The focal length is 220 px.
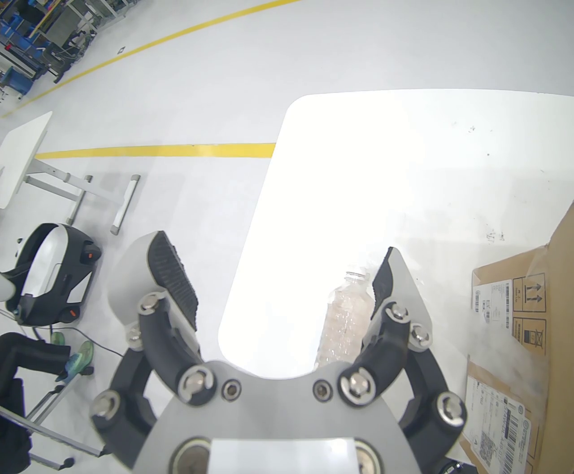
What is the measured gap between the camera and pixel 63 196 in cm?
166.8

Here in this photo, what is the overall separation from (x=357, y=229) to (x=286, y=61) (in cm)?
158.3

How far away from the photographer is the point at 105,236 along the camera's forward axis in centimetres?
156.2

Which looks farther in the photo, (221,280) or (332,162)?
(221,280)

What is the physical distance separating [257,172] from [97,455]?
1851mm

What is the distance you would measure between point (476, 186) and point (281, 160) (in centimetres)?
34.9

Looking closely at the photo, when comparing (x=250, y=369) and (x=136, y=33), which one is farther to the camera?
(x=136, y=33)

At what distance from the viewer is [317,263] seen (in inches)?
15.09

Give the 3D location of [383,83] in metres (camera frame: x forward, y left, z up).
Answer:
(1.119, -0.564, 0.848)

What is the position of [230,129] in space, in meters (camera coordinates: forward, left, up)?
(1.415, 0.327, 0.737)

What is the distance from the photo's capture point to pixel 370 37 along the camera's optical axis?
1.23m

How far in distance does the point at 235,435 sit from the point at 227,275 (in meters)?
1.12

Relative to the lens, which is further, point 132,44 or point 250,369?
point 132,44

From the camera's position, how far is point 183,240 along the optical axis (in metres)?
1.29

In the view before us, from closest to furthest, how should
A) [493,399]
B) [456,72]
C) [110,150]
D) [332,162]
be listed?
[493,399] → [332,162] → [456,72] → [110,150]

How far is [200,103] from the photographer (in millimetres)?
1595

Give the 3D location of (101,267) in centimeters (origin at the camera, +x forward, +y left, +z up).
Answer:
(148.9, 128.2, -20.2)

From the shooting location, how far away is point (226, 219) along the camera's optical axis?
48.50 inches

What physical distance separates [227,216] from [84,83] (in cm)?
332.8

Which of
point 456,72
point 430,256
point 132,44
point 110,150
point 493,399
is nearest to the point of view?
point 493,399

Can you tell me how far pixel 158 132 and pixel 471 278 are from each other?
207.0 centimetres

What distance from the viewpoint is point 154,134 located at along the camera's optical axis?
1.69 m

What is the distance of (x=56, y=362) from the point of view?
3.770 feet
